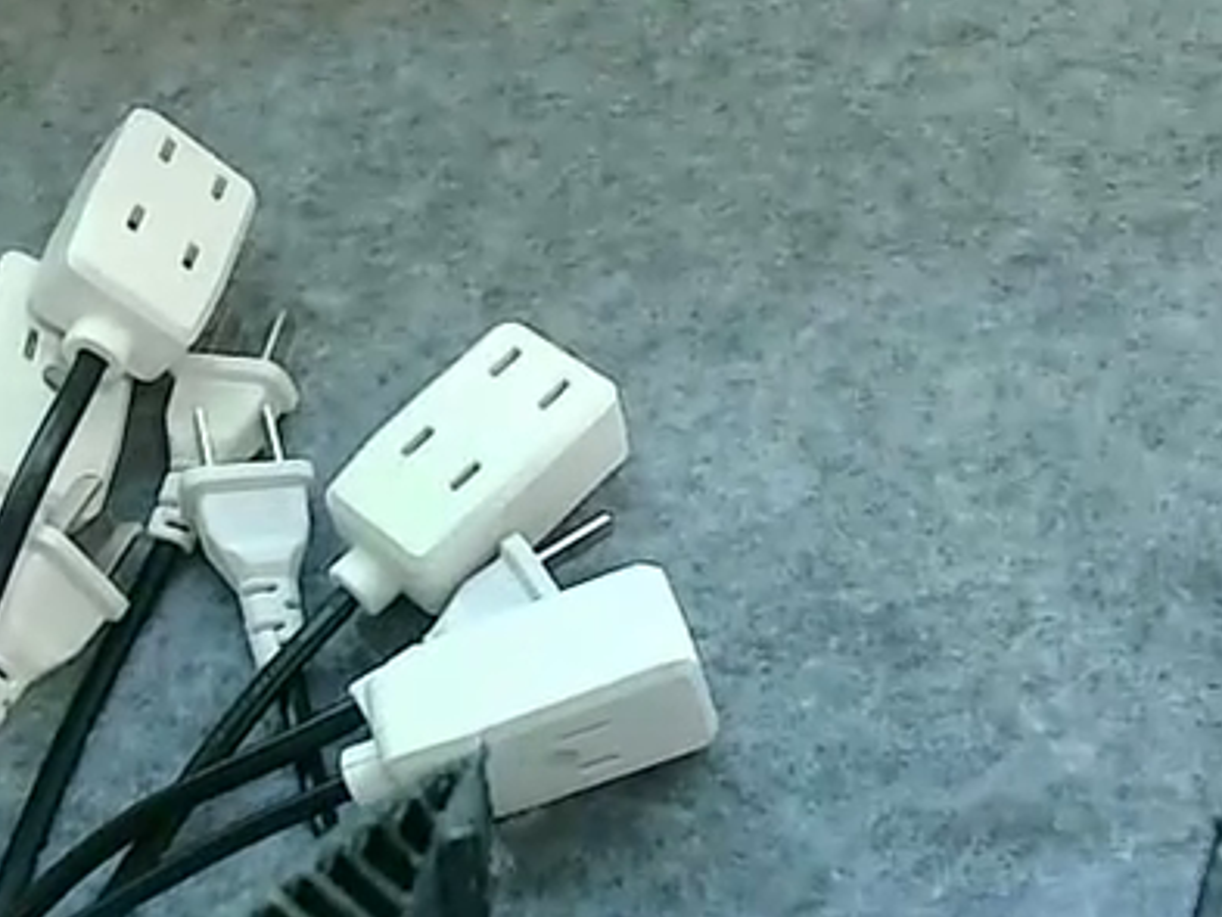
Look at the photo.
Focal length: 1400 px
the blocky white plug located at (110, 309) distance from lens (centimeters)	27.8
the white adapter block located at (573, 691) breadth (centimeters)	3.1
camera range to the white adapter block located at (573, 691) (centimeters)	21.2
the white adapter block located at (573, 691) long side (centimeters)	5.9
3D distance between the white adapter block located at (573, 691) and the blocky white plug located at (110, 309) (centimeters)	13.3
